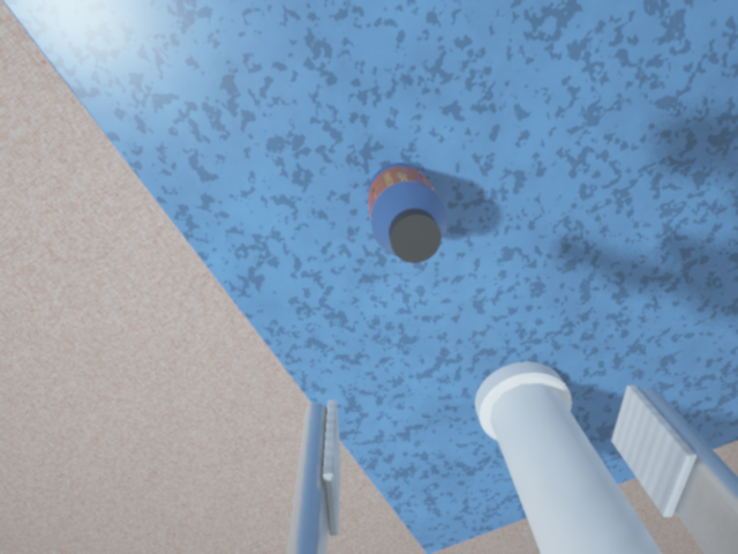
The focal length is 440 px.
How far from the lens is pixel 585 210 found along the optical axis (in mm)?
363

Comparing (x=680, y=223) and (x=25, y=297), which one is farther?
(x=25, y=297)

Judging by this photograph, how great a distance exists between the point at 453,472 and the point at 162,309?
2.804 ft

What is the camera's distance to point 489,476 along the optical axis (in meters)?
0.49

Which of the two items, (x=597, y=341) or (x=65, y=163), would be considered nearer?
(x=597, y=341)

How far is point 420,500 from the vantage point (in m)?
0.50

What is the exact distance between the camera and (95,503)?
1.35m

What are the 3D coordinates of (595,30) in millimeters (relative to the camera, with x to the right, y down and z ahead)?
(158, -171, 307)

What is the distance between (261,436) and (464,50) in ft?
3.93

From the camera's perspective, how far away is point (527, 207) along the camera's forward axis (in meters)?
0.36

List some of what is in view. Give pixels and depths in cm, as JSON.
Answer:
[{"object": "bottle", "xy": [406, 212], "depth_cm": 25.8}]

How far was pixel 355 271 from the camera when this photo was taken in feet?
1.24

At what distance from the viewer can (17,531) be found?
1.39 metres

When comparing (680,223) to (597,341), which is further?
(597,341)

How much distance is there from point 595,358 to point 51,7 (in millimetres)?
517

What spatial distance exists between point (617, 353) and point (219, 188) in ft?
1.29

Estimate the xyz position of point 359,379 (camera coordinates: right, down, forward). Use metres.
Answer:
(-0.009, 0.099, 0.427)

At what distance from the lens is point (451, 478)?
1.608 feet
